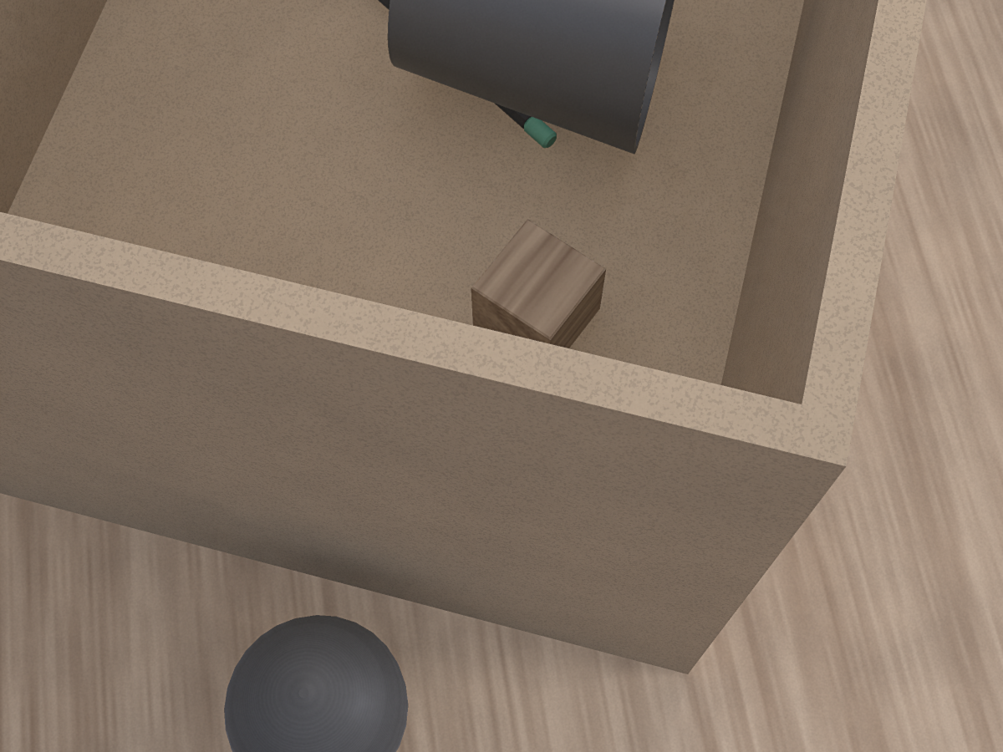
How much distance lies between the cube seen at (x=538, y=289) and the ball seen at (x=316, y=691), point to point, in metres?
0.157
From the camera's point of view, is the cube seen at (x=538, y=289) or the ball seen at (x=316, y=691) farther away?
cube
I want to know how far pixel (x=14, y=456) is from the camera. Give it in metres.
0.404
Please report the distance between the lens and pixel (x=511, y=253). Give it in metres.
0.458
